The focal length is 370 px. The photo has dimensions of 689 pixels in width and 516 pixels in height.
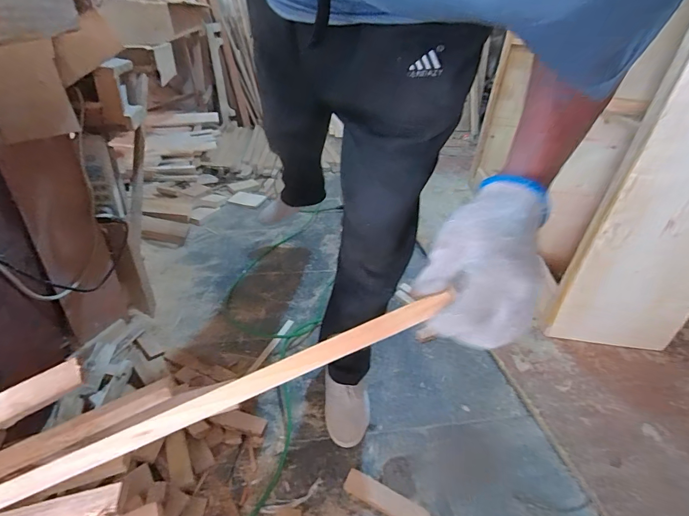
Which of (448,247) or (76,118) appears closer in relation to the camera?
(448,247)

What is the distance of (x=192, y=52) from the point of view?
2.276 meters

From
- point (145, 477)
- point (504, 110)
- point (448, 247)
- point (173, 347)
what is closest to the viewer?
point (448, 247)

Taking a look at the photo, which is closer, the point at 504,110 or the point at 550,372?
the point at 550,372

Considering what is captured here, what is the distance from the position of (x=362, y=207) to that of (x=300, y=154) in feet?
1.333

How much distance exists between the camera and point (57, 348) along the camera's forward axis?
2.581ft

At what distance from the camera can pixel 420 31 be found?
0.451 meters

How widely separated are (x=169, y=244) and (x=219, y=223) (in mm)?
232

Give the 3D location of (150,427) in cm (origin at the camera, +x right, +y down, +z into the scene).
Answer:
(-16.5, 14.4, 31.0)

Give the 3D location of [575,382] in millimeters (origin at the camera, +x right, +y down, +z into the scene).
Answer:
(560, 300, 927)

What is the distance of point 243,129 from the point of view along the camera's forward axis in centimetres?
239.4

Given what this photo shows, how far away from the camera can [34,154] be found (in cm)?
66.8

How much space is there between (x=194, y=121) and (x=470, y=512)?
2432mm

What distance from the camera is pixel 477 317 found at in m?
0.288

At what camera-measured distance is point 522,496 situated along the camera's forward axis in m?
0.728

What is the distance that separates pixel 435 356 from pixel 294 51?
79.7cm

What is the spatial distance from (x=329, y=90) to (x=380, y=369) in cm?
68.6

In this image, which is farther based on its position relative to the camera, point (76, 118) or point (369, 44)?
point (76, 118)

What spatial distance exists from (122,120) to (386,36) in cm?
56.1

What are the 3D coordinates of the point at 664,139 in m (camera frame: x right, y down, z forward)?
(0.631, -0.236, 0.746)

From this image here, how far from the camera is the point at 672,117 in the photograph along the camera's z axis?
723 mm

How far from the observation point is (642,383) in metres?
0.923

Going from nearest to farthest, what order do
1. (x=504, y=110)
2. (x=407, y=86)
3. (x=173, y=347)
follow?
1. (x=407, y=86)
2. (x=173, y=347)
3. (x=504, y=110)
